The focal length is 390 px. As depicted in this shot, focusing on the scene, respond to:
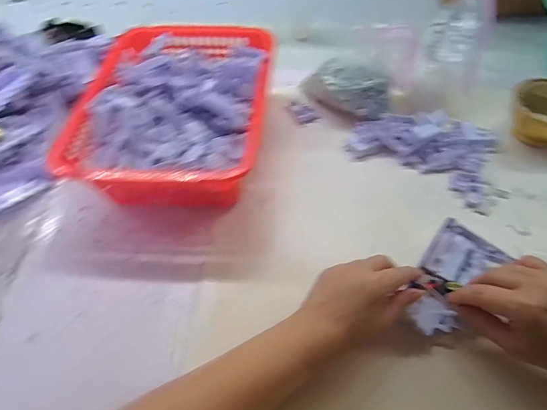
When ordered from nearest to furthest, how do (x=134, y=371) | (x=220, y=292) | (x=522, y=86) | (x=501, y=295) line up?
(x=501, y=295), (x=134, y=371), (x=220, y=292), (x=522, y=86)

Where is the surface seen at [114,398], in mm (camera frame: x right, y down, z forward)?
(-148, 182, 371)

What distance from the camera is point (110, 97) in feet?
1.709

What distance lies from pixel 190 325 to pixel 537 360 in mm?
320

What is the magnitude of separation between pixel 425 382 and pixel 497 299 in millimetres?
105

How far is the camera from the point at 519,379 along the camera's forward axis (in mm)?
340

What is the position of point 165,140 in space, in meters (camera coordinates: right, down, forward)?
(-0.131, -0.078, 0.498)

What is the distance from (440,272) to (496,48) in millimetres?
459

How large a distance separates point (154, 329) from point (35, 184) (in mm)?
272

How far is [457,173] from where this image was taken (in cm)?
50.1

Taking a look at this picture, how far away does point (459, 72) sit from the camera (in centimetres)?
55.3

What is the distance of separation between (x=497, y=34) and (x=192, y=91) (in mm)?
500

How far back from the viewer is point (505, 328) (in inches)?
12.46

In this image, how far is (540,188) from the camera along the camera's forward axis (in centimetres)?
47.5

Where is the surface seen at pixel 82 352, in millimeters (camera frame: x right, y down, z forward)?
(-190, 148, 402)

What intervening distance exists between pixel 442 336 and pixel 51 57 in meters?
0.660

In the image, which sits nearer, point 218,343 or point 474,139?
point 218,343

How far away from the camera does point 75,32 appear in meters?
0.766

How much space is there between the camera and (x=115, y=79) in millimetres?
550

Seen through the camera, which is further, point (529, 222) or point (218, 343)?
point (529, 222)

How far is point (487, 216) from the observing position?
0.462 m

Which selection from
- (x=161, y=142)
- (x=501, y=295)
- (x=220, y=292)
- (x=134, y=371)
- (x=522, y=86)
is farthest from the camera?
(x=522, y=86)

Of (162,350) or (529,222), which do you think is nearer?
(162,350)
